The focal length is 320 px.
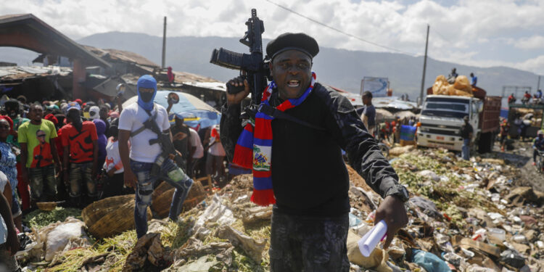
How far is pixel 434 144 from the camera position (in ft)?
43.2

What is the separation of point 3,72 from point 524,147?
29.9 metres

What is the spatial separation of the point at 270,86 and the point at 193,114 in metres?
7.45

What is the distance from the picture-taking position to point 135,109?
352 centimetres

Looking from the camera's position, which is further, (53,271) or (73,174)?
(73,174)

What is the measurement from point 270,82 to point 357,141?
0.90 metres

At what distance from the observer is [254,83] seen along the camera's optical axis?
88.9 inches

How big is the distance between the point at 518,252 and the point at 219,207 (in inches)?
199

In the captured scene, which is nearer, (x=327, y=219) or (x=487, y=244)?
(x=327, y=219)

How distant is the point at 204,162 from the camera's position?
7941 millimetres

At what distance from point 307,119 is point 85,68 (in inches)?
668

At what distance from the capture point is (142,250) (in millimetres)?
3262

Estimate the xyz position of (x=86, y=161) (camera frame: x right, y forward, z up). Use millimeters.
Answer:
(-3223, 5508, -442)

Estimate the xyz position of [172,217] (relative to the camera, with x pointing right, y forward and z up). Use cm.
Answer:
(-131, 418, -108)

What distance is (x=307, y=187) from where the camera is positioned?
184 centimetres

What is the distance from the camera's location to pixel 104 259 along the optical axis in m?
3.54

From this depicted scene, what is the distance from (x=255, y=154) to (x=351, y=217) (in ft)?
10.4

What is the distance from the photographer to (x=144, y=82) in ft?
11.9

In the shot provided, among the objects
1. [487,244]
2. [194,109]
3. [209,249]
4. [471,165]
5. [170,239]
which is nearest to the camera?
[209,249]

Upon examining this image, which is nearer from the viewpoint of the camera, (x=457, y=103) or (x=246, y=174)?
(x=246, y=174)

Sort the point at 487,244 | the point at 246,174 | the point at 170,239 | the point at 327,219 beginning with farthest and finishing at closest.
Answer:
the point at 246,174 → the point at 487,244 → the point at 170,239 → the point at 327,219

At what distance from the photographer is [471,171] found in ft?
34.6

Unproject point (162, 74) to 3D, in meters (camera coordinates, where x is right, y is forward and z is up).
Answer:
(-6.58, 19.09, 3.72)
